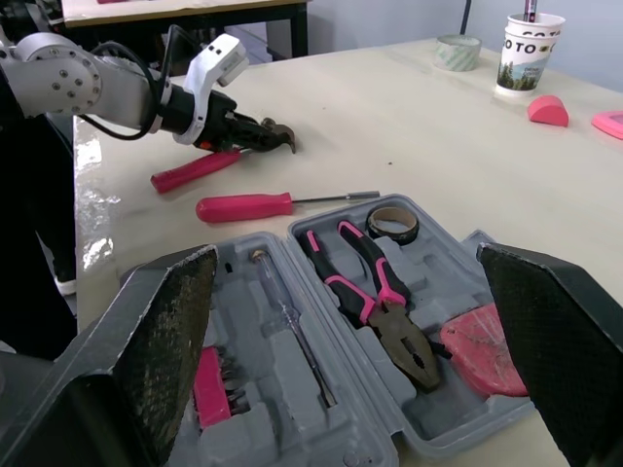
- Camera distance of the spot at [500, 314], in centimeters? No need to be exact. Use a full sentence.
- The spot at [500, 314] appears at a camera distance of 9 cm.
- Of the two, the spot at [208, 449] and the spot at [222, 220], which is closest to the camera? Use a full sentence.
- Weighing the spot at [208, 449] against the spot at [222, 220] for camera distance, the nearer is the spot at [208, 449].
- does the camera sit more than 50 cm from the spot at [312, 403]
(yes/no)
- No
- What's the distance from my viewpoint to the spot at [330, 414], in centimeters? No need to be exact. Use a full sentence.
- The camera's distance to the spot at [330, 414] comes out to 20 cm.
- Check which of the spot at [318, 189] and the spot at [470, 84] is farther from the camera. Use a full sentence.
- When the spot at [318, 189] and the spot at [470, 84] are compared by camera distance, the farther is the spot at [470, 84].
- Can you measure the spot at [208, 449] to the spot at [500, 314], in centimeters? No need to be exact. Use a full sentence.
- distance from the spot at [208, 449] to the spot at [500, 314] is roughly 16 cm
